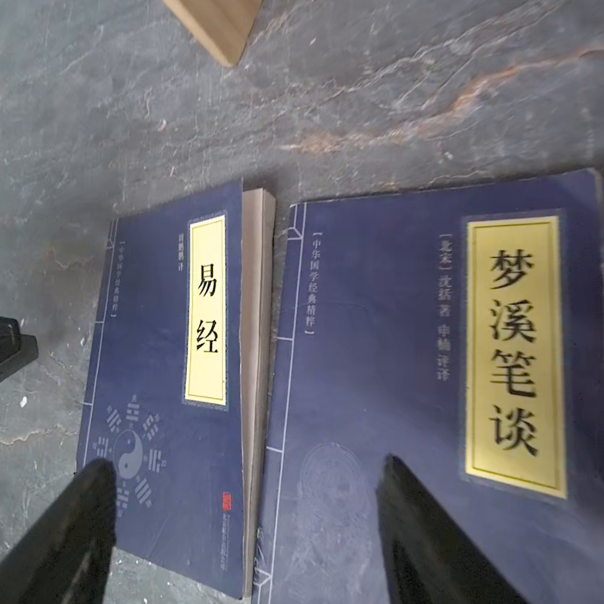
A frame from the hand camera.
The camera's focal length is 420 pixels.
Would pushing the navy book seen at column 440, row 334 toward the gripper mean moving it rightward in the camera's view?
Answer: No.
Is the claim 'the navy book is not on the right side of the photo' correct?
Answer: No.
Should the camera pan right to bring the cover seen at column 163, row 425 to the centre of the shot?
Answer: No.
